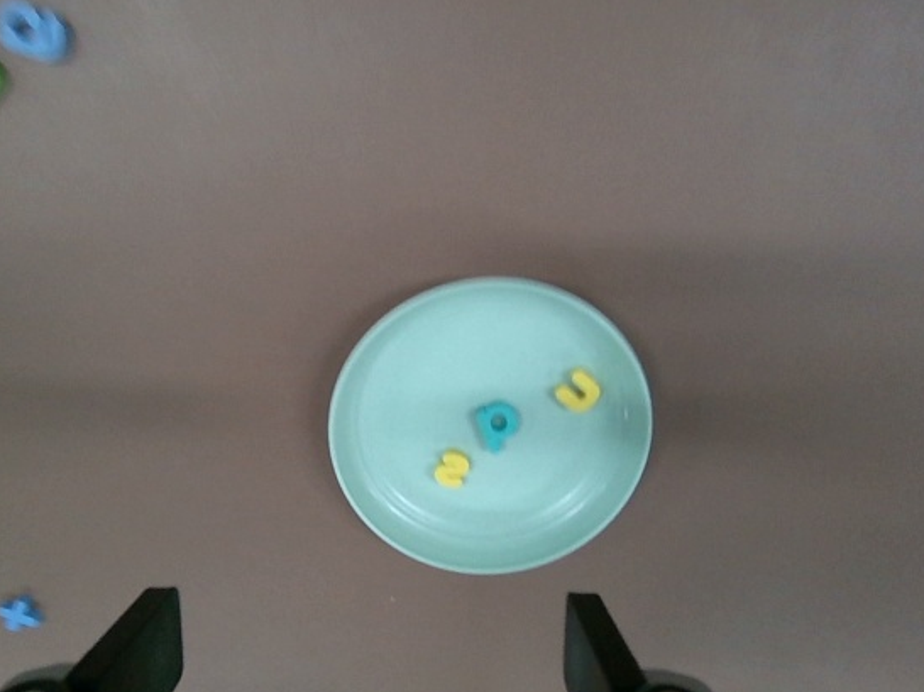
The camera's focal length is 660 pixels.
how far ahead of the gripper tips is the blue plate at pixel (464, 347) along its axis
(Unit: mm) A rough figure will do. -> 247 mm
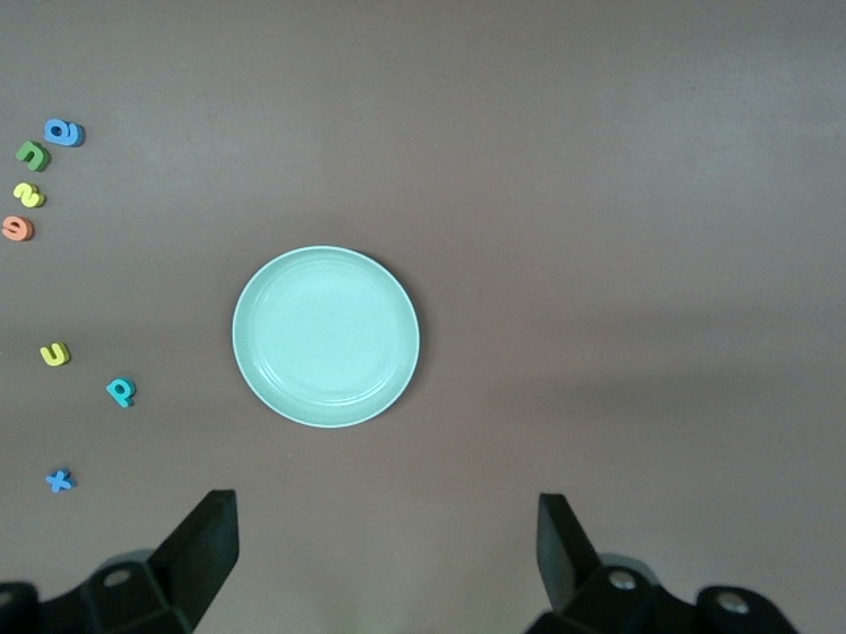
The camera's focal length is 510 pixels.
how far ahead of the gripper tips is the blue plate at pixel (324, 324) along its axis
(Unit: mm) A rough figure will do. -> 397 mm
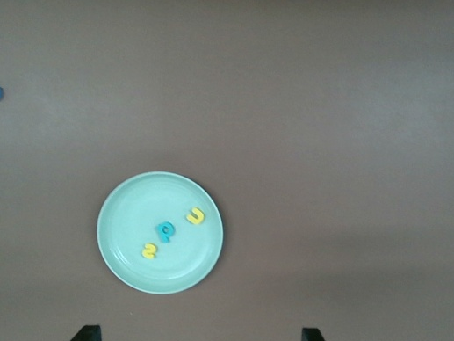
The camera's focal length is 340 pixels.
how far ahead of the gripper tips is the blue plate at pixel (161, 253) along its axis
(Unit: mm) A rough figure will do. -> 396 mm
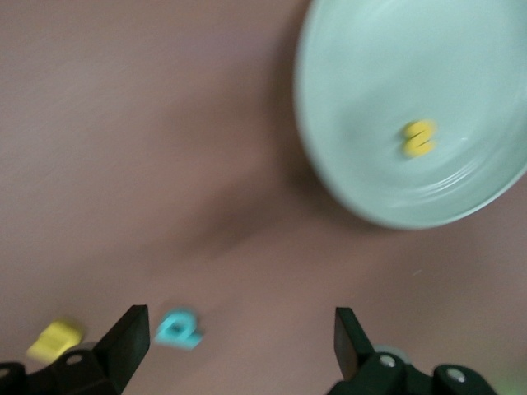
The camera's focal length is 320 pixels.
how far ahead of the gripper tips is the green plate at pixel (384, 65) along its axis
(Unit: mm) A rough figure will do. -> 58 mm
